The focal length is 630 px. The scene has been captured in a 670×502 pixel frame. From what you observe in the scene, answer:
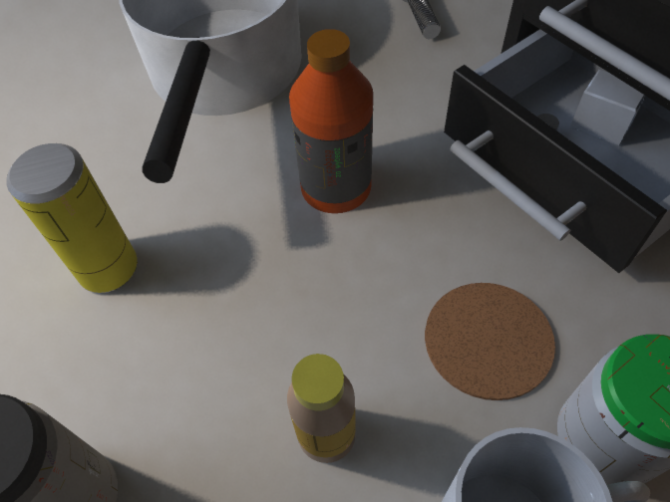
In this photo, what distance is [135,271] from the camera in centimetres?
53.0

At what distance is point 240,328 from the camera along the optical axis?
1.635 ft

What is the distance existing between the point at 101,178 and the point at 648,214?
0.463 m

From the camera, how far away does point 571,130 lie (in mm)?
575

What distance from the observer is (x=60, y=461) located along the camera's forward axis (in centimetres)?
34.4

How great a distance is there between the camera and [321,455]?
42.4cm

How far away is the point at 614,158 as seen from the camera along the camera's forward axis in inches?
21.90

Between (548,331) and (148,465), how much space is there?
31.3cm

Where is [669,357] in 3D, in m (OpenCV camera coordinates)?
(0.189, 0.060, 0.365)

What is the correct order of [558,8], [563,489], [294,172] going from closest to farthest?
[563,489], [558,8], [294,172]

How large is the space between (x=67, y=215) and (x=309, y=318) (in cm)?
19.8

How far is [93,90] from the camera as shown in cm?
65.3

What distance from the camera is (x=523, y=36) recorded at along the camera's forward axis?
570mm

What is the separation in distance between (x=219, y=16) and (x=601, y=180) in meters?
0.458

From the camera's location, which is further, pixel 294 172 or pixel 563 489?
pixel 294 172

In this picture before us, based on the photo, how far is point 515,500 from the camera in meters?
0.421

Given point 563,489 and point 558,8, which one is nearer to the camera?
point 563,489

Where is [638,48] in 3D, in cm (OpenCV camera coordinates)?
(21.7, -14.5, 46.1)

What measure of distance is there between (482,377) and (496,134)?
0.651ft

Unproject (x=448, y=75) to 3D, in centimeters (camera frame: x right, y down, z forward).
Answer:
(11.4, -17.9, 64.3)

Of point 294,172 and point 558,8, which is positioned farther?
point 294,172

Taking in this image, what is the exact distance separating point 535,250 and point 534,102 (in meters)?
0.156

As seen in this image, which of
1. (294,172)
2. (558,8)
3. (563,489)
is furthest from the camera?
(294,172)
